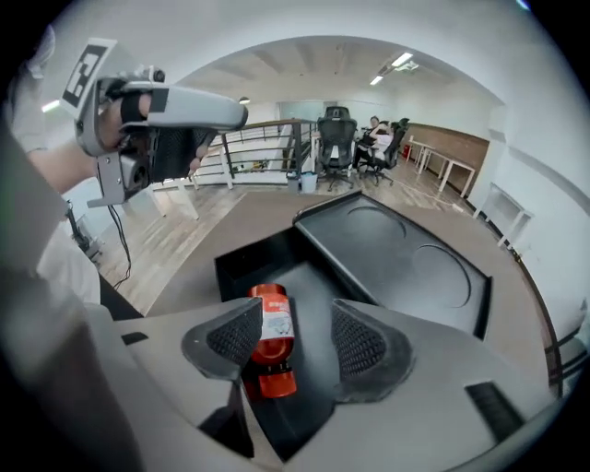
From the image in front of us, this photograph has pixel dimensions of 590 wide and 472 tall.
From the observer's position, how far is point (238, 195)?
7.498ft

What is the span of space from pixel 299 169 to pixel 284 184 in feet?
1.35

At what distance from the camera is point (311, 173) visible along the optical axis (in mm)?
2171

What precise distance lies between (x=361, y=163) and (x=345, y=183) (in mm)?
1209

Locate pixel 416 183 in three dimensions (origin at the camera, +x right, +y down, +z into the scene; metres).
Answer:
(2.791, -1.132, 2.556)

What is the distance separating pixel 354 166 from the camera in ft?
9.81

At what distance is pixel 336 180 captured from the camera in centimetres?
255.8

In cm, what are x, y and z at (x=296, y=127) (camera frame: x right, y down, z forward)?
(0.6, -161.2, 185.1)

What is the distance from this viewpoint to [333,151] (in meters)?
1.90

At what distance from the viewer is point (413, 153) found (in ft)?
13.56

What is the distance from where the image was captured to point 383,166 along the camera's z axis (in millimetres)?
2228

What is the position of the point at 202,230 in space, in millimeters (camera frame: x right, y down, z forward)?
(-1237, -22, 1644)

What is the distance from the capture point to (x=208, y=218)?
6.028 ft

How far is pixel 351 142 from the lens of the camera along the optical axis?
1.74 m
